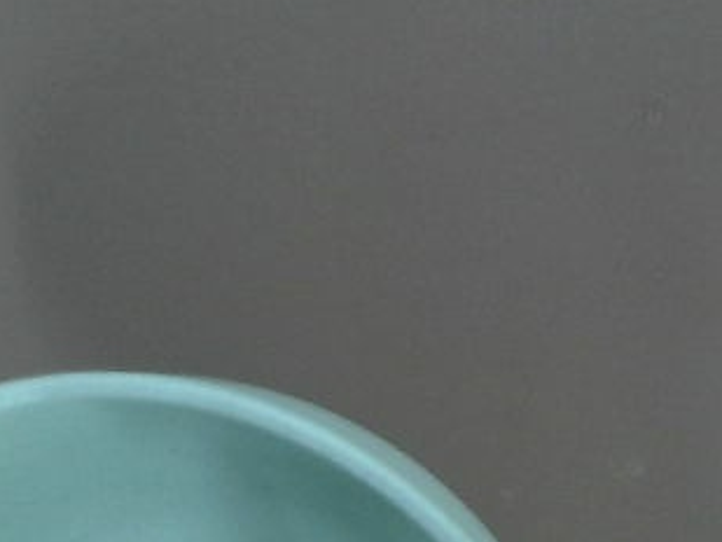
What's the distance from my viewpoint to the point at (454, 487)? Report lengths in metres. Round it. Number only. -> 0.29
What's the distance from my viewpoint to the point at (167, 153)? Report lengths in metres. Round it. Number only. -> 0.31
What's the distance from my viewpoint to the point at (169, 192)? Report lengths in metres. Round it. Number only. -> 0.31
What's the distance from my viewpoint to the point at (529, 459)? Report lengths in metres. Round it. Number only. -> 0.29
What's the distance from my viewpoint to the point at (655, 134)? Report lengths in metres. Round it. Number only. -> 0.27
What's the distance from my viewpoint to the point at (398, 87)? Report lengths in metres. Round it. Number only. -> 0.29
